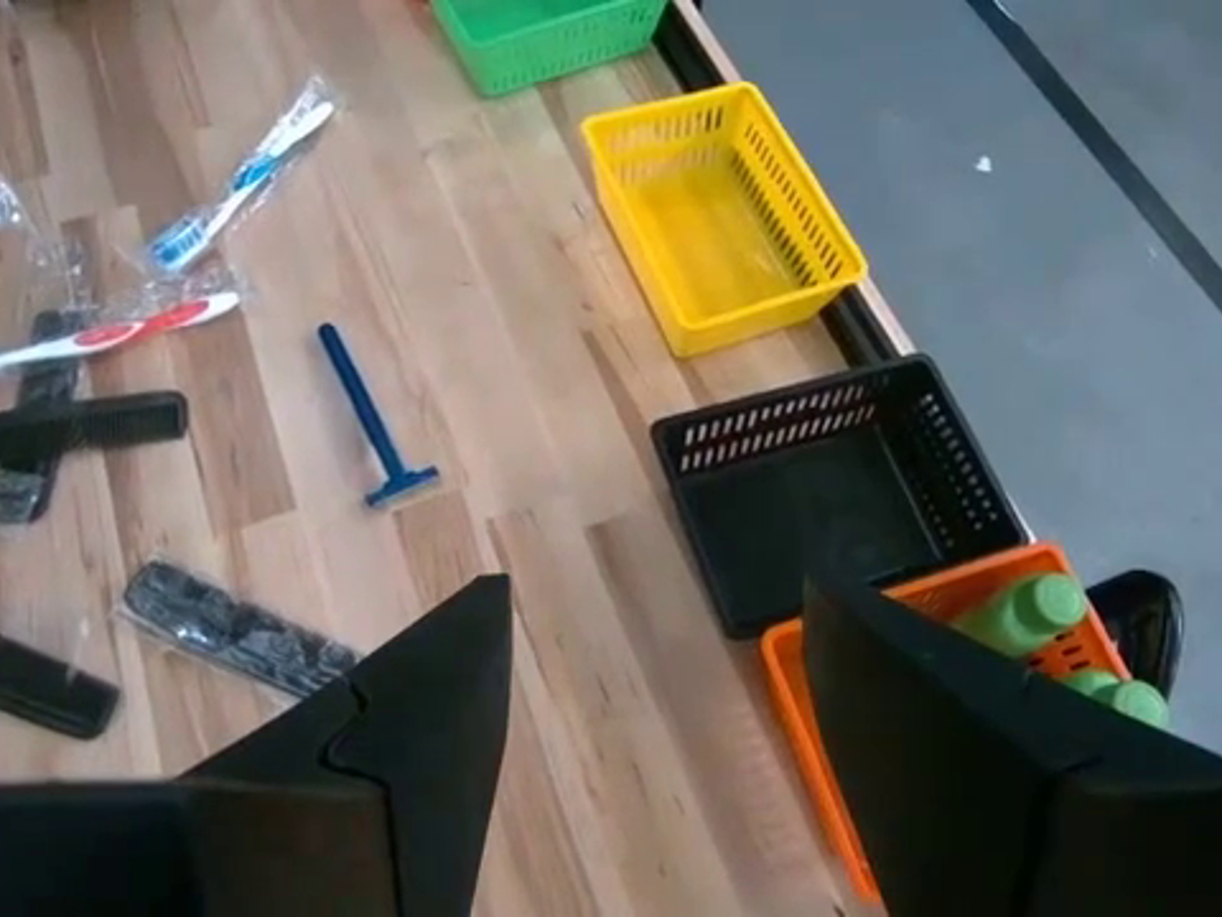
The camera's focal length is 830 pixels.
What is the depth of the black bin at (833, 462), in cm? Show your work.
Physical size: about 15.0 cm
Edge pixels: (688, 535), (972, 436)
Size in the image = sqrt((972 - 688)^2 + (535 - 436)^2) = 301 px
Distance from the camera = focal length * physical size / size in the image = 830 * 15.0 / 301 = 41.4 cm
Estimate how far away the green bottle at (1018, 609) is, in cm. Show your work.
Physical size: about 2.6 cm
Edge pixels: (1005, 588), (1040, 644)
Size in the image = sqrt((1040 - 1005)^2 + (644 - 588)^2) = 66 px
Distance from the camera = focal length * physical size / size in the image = 830 * 2.6 / 66 = 32.7 cm
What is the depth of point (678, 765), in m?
0.389
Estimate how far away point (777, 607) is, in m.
0.419
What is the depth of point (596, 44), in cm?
55.0
